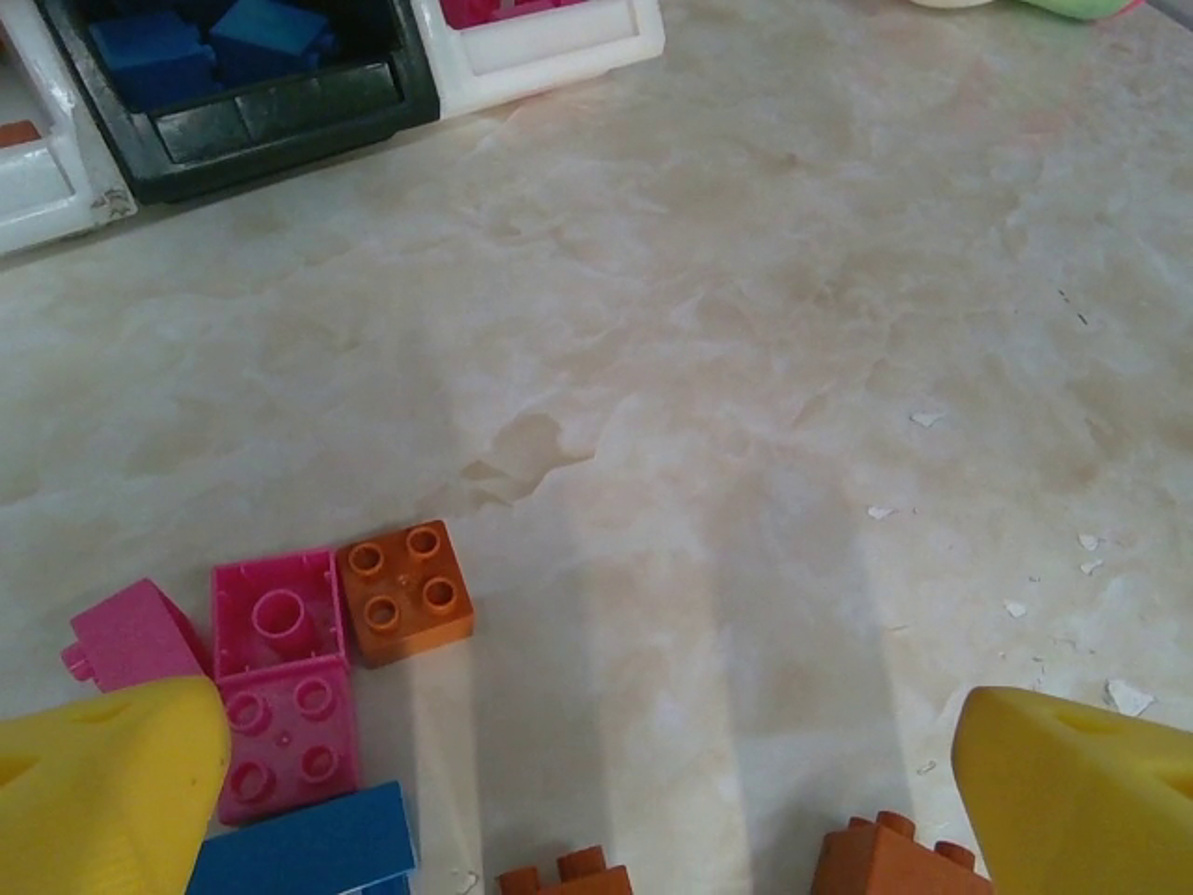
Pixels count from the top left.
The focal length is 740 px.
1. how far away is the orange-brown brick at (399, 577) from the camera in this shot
Estimated at 20.4 cm.
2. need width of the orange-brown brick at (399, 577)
Probably around 3.1 cm.
